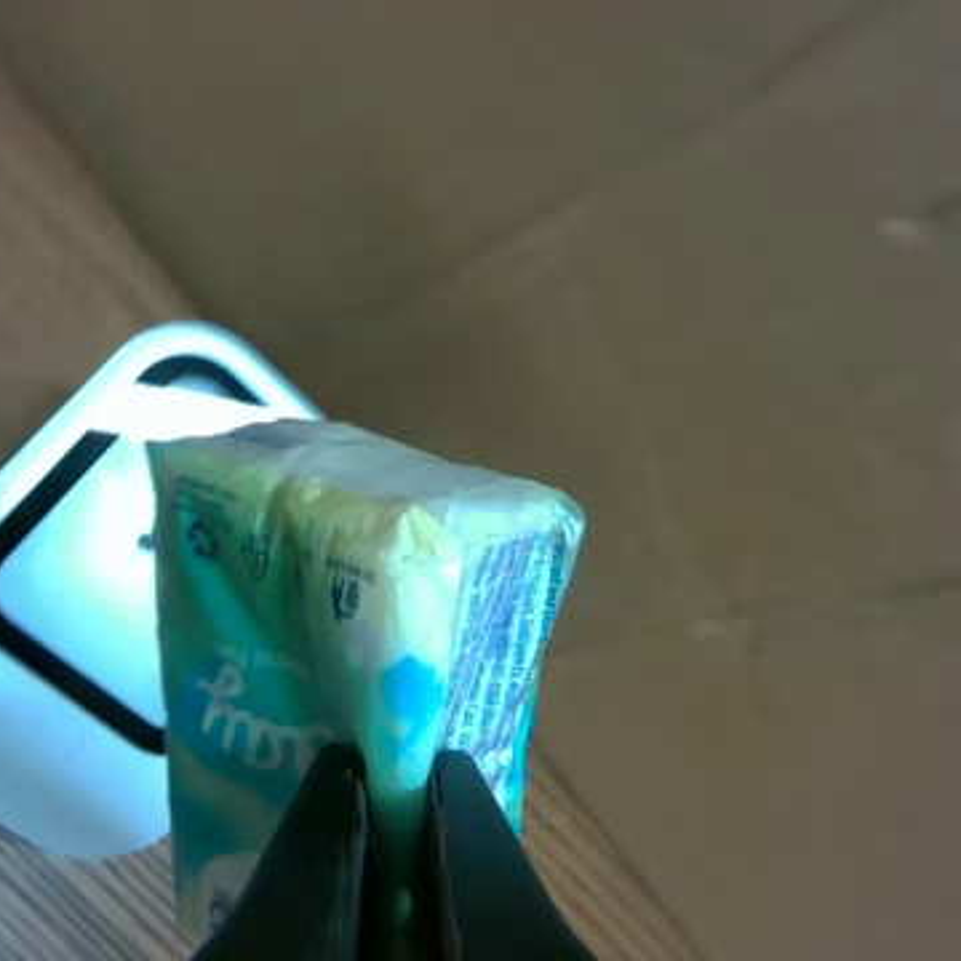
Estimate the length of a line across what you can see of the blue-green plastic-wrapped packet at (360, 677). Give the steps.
Real size ≈ 5.0 cm
Opposite edges: (164, 680), (538, 675)
Size in the image = √((538 − 164)² + (680 − 675)²) = 374 px
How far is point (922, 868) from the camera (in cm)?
30.0
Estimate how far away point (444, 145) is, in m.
0.24
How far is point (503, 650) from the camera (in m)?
0.10
